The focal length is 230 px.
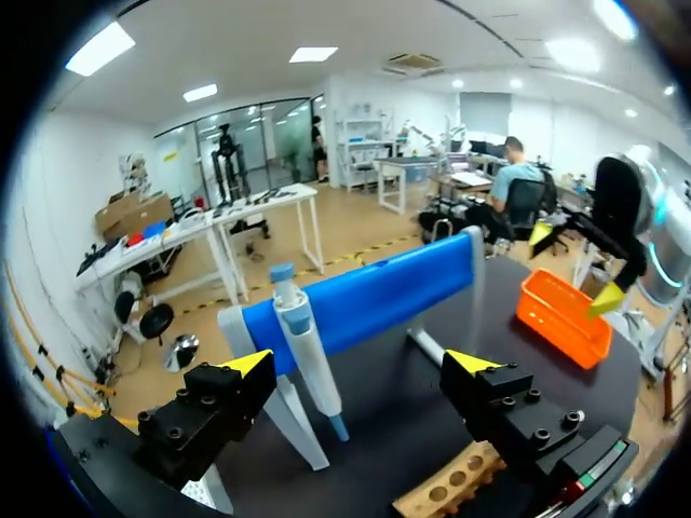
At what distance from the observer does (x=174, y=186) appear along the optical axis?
380.8 centimetres

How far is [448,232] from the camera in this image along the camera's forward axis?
4.046 feet

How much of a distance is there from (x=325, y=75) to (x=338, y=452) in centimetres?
535.8

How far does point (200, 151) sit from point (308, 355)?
5.831 meters

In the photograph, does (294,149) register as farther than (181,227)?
Yes

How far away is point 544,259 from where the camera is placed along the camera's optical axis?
196.6 cm

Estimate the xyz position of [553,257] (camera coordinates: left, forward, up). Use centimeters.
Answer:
(-233.5, 198.1, 14.9)

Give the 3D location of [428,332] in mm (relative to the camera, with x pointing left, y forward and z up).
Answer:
(-154, 467, -137)

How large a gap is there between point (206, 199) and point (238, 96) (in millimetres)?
2582

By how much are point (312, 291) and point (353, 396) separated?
266 millimetres

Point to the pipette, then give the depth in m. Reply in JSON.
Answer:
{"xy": [303, 351], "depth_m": 0.156}

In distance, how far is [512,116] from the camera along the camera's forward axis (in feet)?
11.153

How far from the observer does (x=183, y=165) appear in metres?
3.733

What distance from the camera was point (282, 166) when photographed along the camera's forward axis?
16.530 ft

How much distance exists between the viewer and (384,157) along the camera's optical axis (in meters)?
4.520

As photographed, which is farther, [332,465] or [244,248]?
[244,248]

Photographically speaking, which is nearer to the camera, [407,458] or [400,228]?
[407,458]

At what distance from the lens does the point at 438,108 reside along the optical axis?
14.812 feet

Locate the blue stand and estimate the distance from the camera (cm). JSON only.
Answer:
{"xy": [374, 295], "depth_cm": 21.1}
